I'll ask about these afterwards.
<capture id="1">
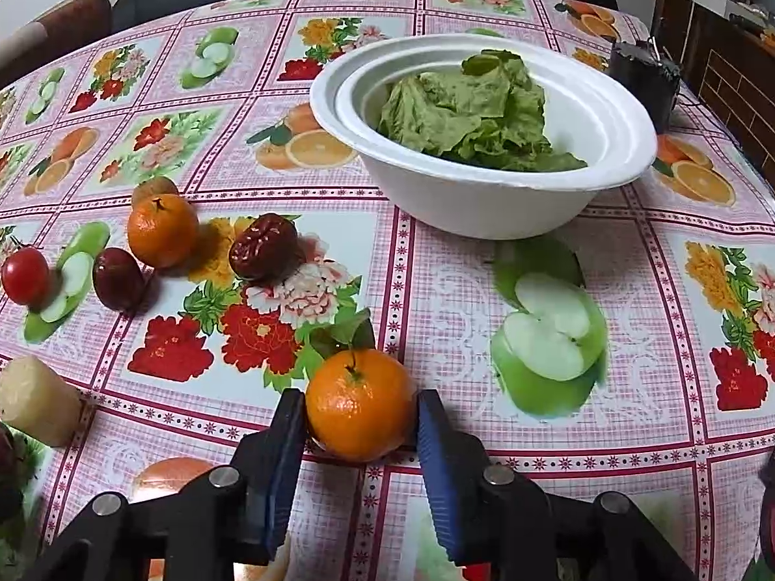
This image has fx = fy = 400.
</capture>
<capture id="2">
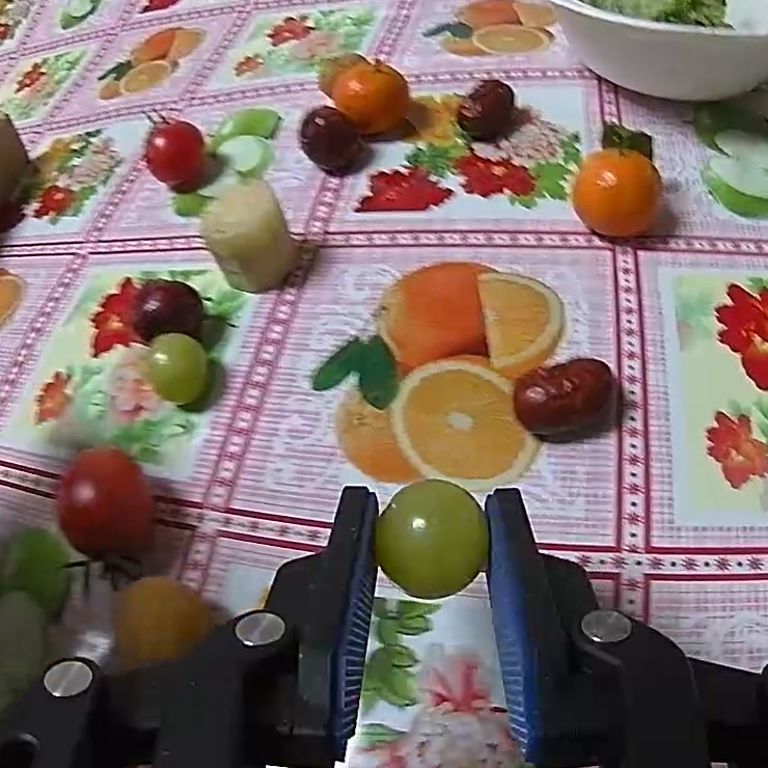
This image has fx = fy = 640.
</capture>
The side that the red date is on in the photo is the right.
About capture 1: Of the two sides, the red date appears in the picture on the left.
